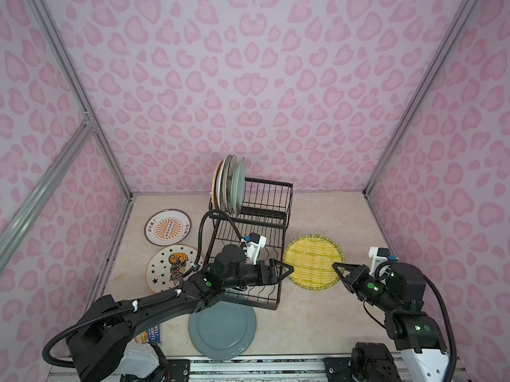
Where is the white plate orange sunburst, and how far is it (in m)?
(164, 227), 1.092 m
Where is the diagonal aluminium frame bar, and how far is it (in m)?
(85, 128), 0.896 m
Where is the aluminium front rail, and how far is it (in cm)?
(224, 372), 76.4 cm
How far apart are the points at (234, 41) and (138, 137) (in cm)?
51.3
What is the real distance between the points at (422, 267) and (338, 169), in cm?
51.4
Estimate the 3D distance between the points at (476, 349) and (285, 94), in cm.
99.1
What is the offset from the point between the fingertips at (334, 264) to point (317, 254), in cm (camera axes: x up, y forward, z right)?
2.4, 4.0, -3.6
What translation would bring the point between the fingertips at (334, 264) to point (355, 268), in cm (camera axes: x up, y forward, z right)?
0.3, -6.5, 3.2
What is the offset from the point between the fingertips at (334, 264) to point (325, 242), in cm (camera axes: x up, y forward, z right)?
6.1, 4.0, -1.0
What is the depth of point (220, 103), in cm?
93.8
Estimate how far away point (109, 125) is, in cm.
98.5
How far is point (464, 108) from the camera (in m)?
0.749
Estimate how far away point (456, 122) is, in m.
0.779
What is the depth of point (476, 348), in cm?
72.4
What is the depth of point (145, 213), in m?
1.154
